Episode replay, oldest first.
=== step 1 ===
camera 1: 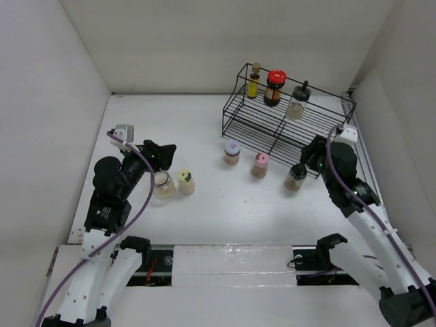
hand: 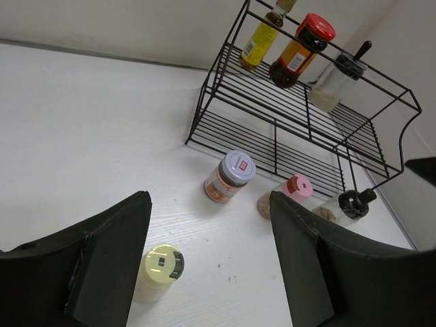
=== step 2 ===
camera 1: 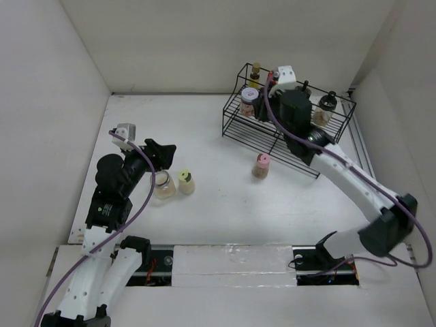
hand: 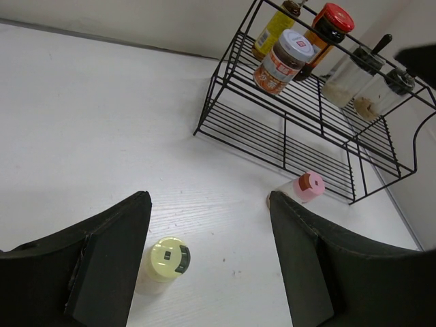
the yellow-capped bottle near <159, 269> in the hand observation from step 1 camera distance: 30.4 cm.
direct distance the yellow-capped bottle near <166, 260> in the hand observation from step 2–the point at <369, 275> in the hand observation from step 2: 28.0 cm.
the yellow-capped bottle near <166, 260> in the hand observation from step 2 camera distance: 30.4 cm.
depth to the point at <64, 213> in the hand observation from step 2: 36.9 cm.
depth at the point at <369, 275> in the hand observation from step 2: 5.3 cm.
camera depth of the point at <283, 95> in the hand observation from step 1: 82.0 cm.
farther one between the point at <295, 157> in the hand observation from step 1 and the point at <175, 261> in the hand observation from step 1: The point at <295, 157> in the hand observation from step 1.
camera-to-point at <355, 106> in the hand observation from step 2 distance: 60.9 cm.
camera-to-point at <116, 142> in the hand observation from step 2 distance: 45.8 cm.
